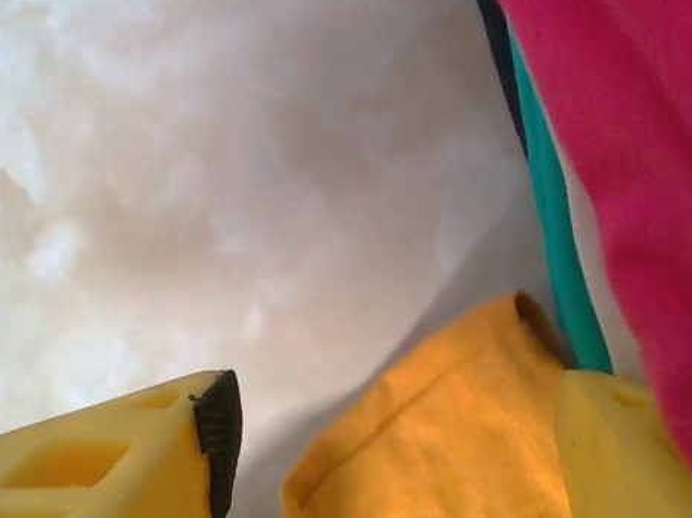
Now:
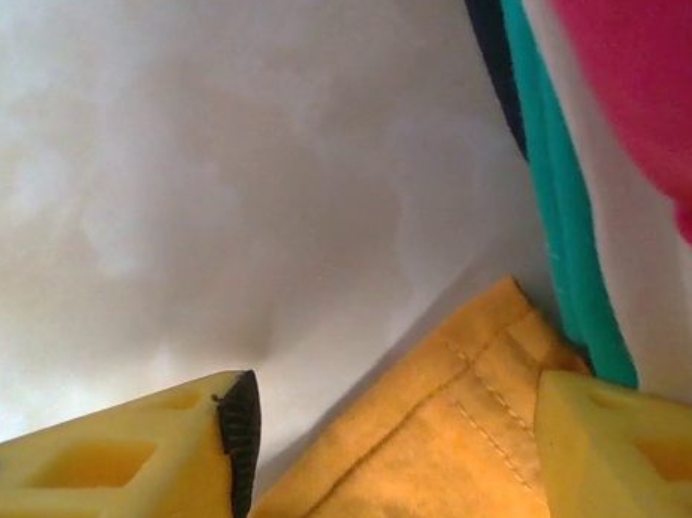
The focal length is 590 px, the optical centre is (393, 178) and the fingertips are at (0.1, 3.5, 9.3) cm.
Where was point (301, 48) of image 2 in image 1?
[377, 95]
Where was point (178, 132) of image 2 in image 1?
[285, 149]
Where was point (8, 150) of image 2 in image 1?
[164, 156]
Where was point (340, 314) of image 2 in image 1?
[389, 289]
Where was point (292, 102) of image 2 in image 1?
[367, 131]
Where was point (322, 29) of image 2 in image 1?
[393, 82]
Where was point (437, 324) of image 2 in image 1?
[459, 312]
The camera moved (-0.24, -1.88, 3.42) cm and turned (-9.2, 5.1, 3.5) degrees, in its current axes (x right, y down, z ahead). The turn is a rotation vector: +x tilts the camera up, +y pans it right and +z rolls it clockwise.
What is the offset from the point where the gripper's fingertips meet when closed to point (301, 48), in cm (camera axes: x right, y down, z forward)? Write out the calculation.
In image 1: (377, 95)
Lens distortion: small
Without the rotation = (377, 95) rotated by (9.2, -5.1, -3.5) degrees = (314, -3)
Disparity in y = -3 - 48 = -51 px
Pixels from centre = -3 - 178 = -181 px
Depth = (focal length * move down - pixels from centre * move ahead) / disparity = (590 * (-1.88) - (-181) * 3.42) / (-51) = (-1109.2 - (-619.02)) / (-51) = -490.18 / (-51) = 9.6 cm
Right of the camera = (x - centre x) * depth / focal length = (301 - 393) * 9.6 / 590 = -1.5 cm
Down from the camera = (y - centre y) * depth / focal length = (48 - 178) * 9.6 / 590 = -2.1 cm
Offset = (right, down, depth) - fingertips = (-1.5, -2.1, 9.6) - (0.1, 3.5, 9.3) = (-1.6, -5.6, 0.3) cm
Is that point where the fingertips would close? no
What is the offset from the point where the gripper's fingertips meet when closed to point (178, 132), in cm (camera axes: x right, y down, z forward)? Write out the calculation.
In image 1: (285, 149)
Lens distortion: small
Without the rotation = (285, 149) rotated by (9.2, -5.1, -3.5) degrees = (222, 59)
Disparity in y = 59 - 132 = -73 px
Pixels from centre = 59 - 178 = -119 px
Depth = (focal length * move down - pixels from centre * move ahead) / disparity = (590 * (-1.88) - (-119) * 3.42) / (-73) = (-1109.2 - (-406.98)) / (-73) = -702.22 / (-73) = 9.6 cm
Right of the camera = (x - centre x) * depth / focal length = (178 - 393) * 9.6 / 590 = -3.5 cm
Down from the camera = (y - centre y) * depth / focal length = (132 - 178) * 9.6 / 590 = -0.7 cm
Offset = (right, down, depth) - fingertips = (-3.5, -0.7, 9.6) - (0.1, 3.5, 9.3) = (-3.6, -4.2, 0.3) cm
Is that point where the fingertips would close? no
